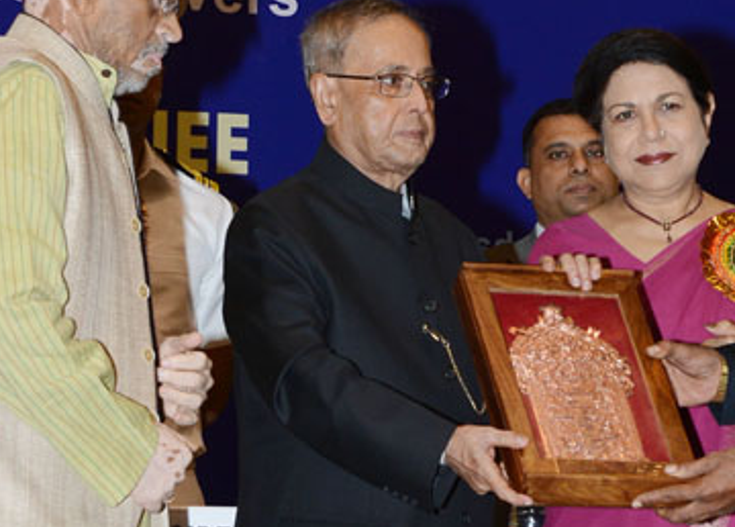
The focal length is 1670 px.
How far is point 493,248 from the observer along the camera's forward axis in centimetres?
556

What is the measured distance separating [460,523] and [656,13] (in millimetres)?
3438

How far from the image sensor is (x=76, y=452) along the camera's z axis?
8.23ft

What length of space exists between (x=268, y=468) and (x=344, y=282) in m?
0.37

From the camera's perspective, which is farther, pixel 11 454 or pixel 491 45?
pixel 491 45

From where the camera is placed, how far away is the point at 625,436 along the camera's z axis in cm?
295

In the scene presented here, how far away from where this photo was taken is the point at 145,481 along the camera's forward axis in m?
2.58

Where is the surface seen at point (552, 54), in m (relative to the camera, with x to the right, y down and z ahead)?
(0.68, -0.77, 6.09)

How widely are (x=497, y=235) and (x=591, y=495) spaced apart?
3.24 m

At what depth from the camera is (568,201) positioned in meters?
5.22

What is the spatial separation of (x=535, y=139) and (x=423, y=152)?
2.15 m

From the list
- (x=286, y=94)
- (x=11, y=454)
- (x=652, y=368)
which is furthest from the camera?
(x=286, y=94)

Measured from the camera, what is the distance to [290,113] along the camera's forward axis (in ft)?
19.4

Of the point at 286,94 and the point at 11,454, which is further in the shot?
the point at 286,94

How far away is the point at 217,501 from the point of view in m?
5.91

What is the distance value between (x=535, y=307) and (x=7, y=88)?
1.05 m

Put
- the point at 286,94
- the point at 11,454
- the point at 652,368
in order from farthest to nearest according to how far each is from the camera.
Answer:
1. the point at 286,94
2. the point at 652,368
3. the point at 11,454

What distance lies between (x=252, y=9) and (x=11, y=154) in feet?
11.3

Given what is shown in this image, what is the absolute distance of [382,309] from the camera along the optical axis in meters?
3.18

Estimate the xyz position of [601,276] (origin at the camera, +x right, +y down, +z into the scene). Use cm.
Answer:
(44, 3, 312)

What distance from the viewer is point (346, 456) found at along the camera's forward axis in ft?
9.72

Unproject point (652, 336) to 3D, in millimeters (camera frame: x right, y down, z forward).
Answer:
(530, 135, 3095)

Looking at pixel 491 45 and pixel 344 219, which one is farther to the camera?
pixel 491 45
